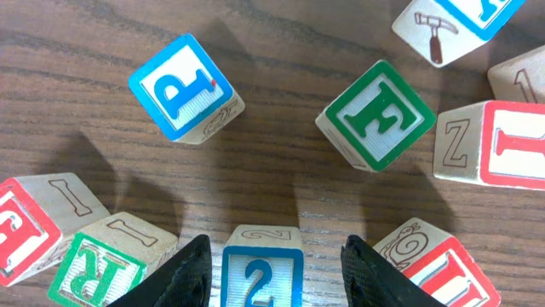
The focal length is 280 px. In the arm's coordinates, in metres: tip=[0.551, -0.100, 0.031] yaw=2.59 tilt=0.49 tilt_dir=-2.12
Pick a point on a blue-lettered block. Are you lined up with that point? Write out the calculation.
Blue-lettered block: at (264, 259)
Spot straight below the gripper: (271, 248)
Gap right in the image ≈ -0.002 m
Gap up in the image ≈ -0.004 m
Image right, in the arm's axes = (cos(yaw), sin(yaw)) = (cos(2.59), sin(2.59)) = (-0.852, 0.524)
Image up, in the arm's axes = (-sin(yaw), cos(yaw)) = (-0.524, -0.852)
Move = gap right · image right + gap up · image up = -0.002 · (-0.852, 0.524) + (-0.004) · (-0.524, -0.852) = (0.004, 0.002) m
New position = tip + move = (0.551, -0.100) + (0.004, 0.002) = (0.555, -0.098) m
Length of the move = √(0.004² + 0.002²) = 0.004 m
Lined up (within 0.02 m)? 0.004 < 0.02, so yes
